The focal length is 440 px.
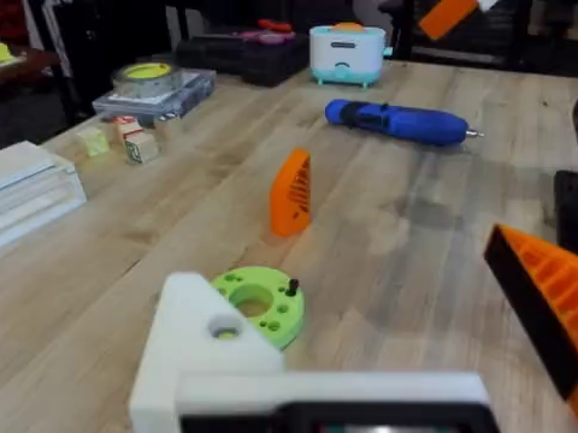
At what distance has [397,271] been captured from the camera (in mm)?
417

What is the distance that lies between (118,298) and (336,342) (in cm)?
20.0

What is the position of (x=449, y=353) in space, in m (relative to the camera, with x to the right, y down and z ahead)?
(0.125, 0.106, 0.342)

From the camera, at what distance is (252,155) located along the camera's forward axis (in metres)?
0.613

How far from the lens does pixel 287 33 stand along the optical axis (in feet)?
2.841

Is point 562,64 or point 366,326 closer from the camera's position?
point 366,326

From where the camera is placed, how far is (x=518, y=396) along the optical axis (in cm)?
31.2

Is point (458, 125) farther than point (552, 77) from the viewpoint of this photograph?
No

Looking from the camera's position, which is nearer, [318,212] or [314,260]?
[314,260]

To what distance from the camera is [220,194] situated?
534 mm

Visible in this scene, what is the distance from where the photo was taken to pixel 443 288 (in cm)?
39.8

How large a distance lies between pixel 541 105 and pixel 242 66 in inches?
20.38

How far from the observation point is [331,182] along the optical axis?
0.548 metres

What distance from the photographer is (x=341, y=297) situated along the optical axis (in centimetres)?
39.1

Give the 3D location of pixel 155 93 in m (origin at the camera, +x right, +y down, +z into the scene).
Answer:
(-0.214, -0.198, 0.704)

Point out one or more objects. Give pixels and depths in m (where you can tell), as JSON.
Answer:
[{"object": "bare white holder", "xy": [202, 343]}, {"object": "small black screw", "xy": [292, 286], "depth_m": 0.369}, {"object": "lime-green disc", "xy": [258, 306], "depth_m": 0.380}]

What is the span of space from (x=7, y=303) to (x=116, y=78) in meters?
0.440

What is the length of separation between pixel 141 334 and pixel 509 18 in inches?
70.22
